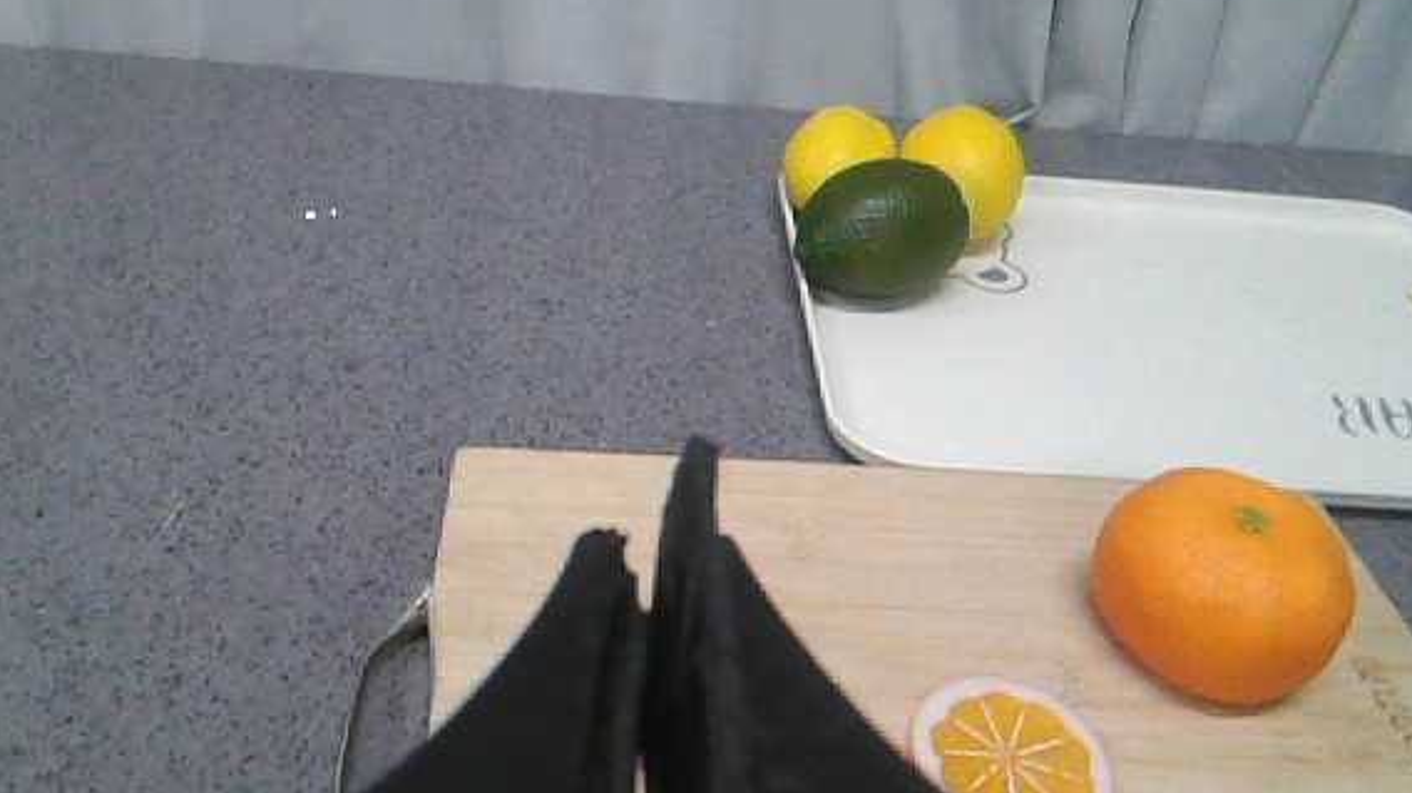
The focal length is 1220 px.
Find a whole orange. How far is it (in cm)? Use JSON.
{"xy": [1221, 570], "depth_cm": 35.9}
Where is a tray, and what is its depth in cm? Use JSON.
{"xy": [1139, 329], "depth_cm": 58.3}
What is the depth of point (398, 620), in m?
0.386
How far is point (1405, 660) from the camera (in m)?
0.404
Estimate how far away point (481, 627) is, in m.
0.374
